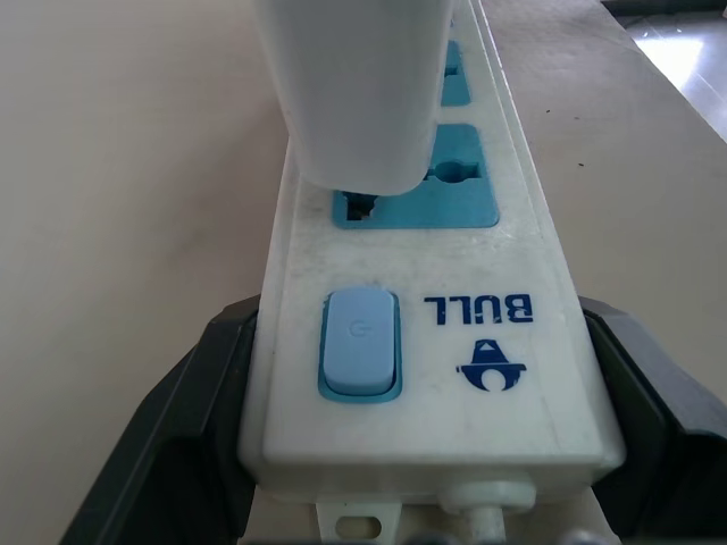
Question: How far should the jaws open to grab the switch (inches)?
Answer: The breadth of the switch is about 0.5 in.

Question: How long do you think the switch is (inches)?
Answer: Taking its longest dimension, the switch measures about 0.7 in.

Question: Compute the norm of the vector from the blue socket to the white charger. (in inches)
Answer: The blue socket and the white charger sit about 1.5 in from each other.

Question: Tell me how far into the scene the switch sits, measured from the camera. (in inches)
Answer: The switch lies at roughly 2.8 in from the camera.

